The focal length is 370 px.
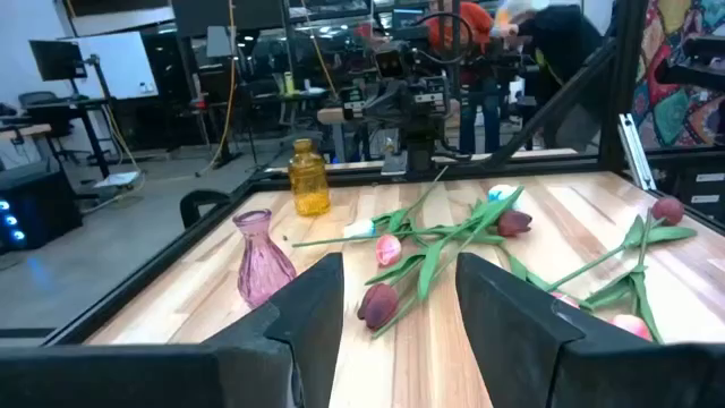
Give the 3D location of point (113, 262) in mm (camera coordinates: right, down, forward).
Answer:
(-1729, 375, 2490)

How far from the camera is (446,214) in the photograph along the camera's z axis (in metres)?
0.591

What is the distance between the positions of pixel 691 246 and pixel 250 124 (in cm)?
498.6

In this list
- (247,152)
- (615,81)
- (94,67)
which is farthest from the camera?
(247,152)

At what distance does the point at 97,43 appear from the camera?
15.116 feet

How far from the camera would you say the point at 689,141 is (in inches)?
93.50

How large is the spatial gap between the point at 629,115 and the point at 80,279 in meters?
2.877

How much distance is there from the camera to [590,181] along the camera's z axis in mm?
661

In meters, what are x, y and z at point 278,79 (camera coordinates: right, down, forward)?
(-1.061, -1.535, 4.402)

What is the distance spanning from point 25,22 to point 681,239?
5.913m

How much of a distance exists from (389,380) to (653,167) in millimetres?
689

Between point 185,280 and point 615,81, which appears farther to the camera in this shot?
point 615,81

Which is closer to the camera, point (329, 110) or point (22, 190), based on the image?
point (329, 110)

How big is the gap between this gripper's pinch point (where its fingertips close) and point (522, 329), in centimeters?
4.5

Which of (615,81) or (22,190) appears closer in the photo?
(615,81)

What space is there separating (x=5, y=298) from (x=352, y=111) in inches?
107.72

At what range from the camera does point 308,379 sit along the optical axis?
0.068 meters

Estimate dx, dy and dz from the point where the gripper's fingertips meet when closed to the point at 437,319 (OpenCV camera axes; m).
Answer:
(0.061, 0.091, 0.253)

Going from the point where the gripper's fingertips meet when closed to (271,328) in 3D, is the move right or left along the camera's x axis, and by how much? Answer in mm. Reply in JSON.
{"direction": "left", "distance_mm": 27}

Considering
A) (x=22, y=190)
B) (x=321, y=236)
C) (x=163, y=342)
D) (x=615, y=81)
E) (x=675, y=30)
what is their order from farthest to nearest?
(x=22, y=190) → (x=675, y=30) → (x=615, y=81) → (x=321, y=236) → (x=163, y=342)

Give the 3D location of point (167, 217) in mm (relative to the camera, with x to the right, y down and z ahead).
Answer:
(-1738, 82, 3183)

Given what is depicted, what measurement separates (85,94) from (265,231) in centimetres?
473.1

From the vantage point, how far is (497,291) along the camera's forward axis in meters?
0.078

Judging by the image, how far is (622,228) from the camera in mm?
494

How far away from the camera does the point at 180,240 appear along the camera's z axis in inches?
22.15

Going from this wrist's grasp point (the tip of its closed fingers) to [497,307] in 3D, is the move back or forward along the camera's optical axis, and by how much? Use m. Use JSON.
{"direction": "back", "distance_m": 0.032}

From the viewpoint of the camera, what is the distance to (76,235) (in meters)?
2.982
